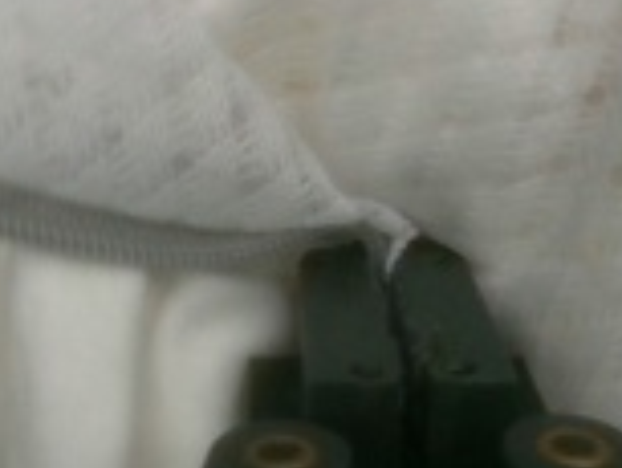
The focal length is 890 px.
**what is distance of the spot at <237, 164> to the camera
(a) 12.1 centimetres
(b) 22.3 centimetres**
(a)

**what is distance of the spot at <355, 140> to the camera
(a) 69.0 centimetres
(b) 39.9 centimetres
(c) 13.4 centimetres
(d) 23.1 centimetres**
(c)

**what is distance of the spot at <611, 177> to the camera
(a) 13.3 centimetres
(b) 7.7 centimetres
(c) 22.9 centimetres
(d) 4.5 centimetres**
(a)

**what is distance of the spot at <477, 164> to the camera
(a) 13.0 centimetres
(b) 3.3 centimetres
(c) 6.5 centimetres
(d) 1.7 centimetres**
(a)

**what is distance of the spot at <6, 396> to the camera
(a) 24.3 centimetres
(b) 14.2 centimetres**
(b)

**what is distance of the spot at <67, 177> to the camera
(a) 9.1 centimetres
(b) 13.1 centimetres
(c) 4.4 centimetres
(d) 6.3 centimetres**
(b)

